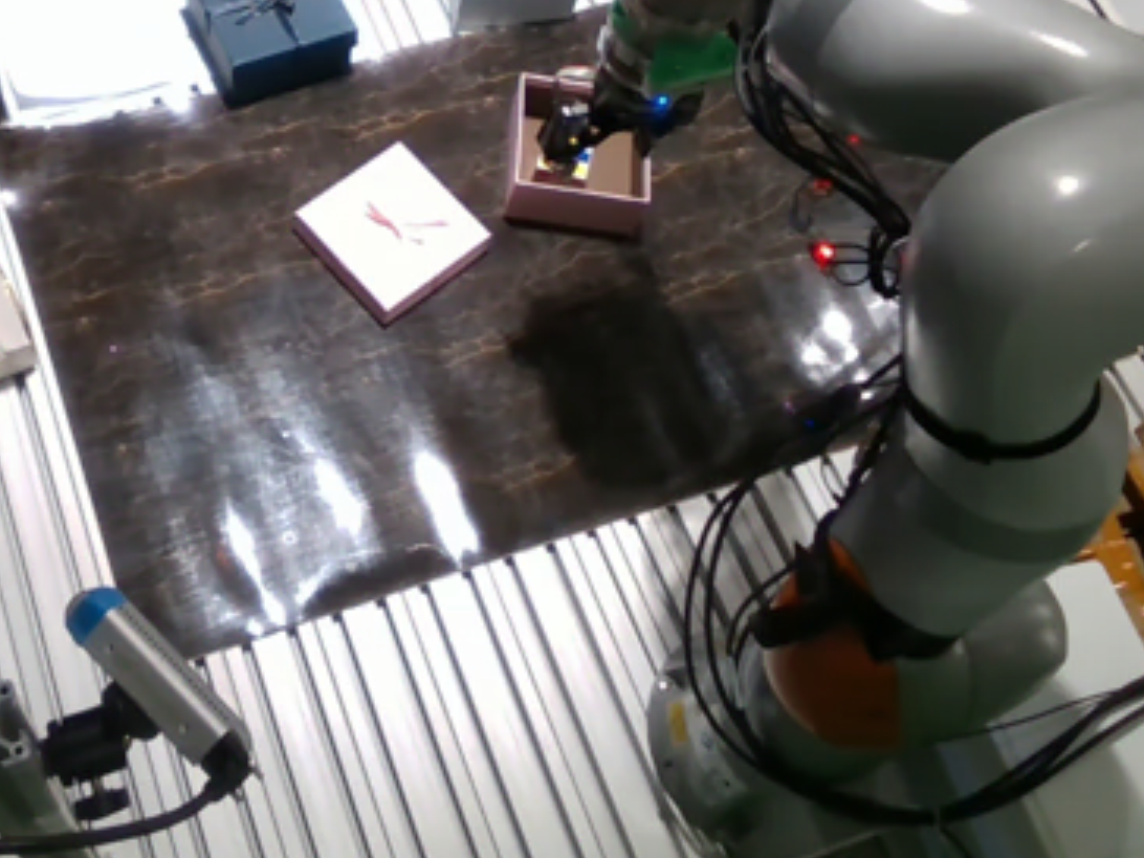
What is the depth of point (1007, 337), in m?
0.717
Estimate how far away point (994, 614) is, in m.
0.887
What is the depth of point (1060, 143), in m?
0.716
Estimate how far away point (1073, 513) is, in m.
0.824
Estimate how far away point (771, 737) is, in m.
1.001
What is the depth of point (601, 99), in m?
1.222
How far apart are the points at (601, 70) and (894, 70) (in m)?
0.406
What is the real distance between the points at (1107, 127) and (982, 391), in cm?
14.8
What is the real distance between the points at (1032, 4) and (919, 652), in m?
0.403
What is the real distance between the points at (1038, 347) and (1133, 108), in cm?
13.5
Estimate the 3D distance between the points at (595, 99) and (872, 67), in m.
0.416
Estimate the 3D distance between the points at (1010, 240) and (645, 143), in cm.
65.6
